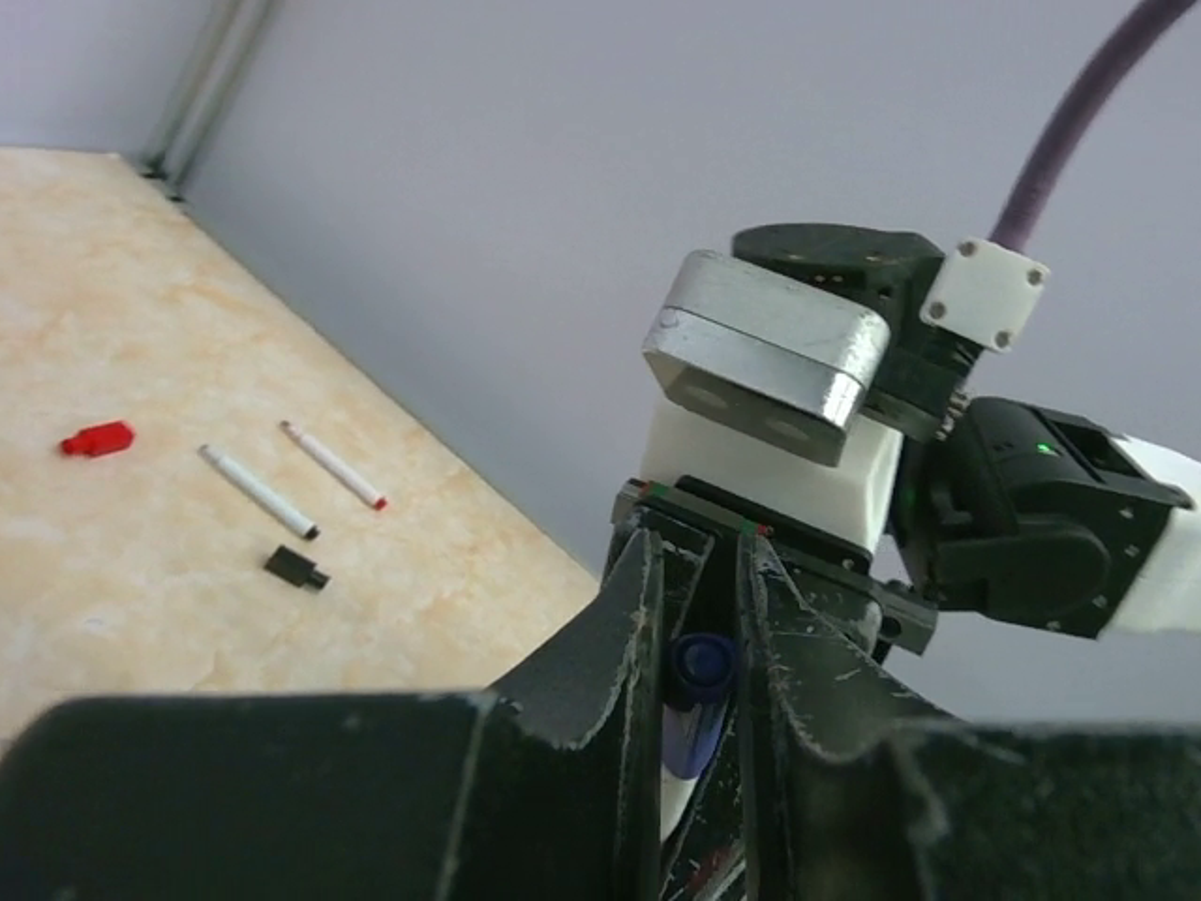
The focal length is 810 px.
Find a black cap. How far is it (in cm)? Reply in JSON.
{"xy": [295, 567], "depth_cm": 45.5}
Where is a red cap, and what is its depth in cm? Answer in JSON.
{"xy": [96, 438], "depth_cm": 42.8}
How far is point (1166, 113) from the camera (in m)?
0.557
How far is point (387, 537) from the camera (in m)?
0.538
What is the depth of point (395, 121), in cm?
67.7
